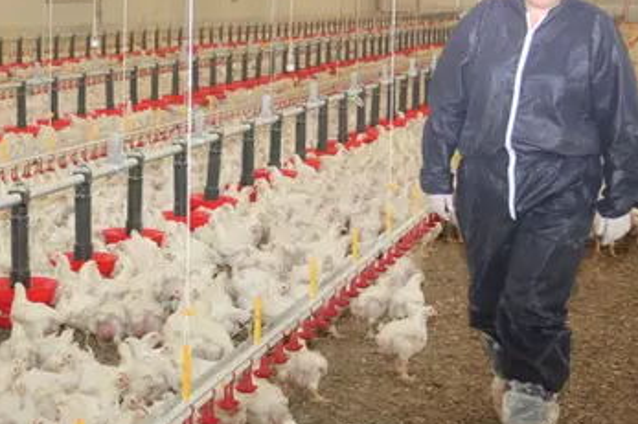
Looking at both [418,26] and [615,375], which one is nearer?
[615,375]

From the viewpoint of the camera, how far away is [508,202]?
4.87 meters

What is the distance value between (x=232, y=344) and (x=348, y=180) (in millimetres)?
5299

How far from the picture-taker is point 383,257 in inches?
352

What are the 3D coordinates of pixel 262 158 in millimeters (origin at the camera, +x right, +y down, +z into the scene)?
(-565, -528, 13294)

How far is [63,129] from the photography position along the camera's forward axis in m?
14.0

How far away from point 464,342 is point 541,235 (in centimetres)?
222

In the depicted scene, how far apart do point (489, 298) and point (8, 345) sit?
226cm

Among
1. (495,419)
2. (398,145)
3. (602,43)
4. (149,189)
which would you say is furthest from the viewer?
(398,145)

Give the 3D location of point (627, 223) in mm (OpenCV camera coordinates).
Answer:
(1122, 39, 4977)

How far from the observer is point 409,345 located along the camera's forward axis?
6.23 meters

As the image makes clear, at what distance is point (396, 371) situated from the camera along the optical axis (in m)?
6.42

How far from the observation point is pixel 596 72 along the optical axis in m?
4.75

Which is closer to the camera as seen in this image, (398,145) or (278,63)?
(398,145)

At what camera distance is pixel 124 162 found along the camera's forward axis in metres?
8.64

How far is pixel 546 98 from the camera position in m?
4.74

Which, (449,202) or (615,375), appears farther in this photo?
(615,375)

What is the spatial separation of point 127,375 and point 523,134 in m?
1.90

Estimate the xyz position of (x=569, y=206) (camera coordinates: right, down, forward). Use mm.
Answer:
(888, -20, 4853)

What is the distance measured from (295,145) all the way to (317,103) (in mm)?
564

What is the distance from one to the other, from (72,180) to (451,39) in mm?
3476

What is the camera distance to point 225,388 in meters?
5.73

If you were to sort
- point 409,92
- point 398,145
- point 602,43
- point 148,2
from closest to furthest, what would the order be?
point 602,43, point 398,145, point 409,92, point 148,2
